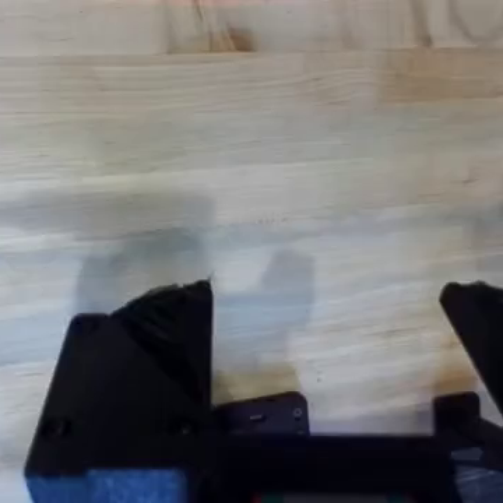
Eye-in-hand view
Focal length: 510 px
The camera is 16.0 in above the work surface.
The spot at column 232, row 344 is 0.0 in above the work surface.
